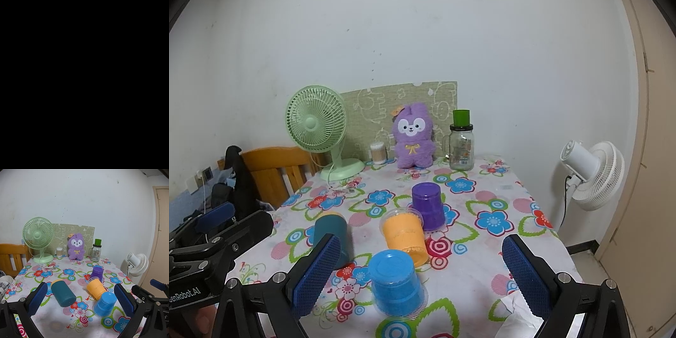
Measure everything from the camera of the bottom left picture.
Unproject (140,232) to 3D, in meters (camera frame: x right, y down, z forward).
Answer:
(0.741, -0.294, 0.856)

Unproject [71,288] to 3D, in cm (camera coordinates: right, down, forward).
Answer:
(-5.8, 15.9, 34.1)

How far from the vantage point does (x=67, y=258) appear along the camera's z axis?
2.194 ft

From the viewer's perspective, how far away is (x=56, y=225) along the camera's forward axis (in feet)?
2.069

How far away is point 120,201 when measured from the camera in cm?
66.9

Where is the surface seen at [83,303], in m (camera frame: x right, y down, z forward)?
(-0.004, 0.192, 0.264)

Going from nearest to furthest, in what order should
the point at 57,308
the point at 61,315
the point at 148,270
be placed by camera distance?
the point at 61,315
the point at 57,308
the point at 148,270

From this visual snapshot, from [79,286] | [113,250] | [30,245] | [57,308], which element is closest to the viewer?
[57,308]

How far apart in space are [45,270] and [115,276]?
450mm

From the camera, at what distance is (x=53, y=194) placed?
0.519 m

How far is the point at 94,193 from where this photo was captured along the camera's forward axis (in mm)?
599

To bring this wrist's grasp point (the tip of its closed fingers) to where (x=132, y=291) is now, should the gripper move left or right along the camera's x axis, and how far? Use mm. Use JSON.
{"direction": "right", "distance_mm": 102}

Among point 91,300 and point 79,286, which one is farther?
point 79,286

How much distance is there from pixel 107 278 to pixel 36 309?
0.444m

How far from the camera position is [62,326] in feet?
0.517

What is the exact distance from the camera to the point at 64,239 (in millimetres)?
687

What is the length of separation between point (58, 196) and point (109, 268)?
74.1 cm

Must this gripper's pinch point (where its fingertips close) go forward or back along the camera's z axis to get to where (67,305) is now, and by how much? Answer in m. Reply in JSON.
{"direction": "forward", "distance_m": 0.107}

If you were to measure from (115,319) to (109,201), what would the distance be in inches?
35.31

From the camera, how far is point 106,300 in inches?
7.92

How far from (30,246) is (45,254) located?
0.610ft

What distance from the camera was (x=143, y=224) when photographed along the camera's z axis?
0.832 metres

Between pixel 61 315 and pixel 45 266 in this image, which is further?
pixel 45 266

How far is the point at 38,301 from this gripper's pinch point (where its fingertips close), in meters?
0.075

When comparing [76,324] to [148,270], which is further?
[148,270]

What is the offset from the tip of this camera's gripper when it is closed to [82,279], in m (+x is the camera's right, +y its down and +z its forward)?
(-0.003, 0.094, 0.291)

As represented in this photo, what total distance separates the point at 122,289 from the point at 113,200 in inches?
33.97
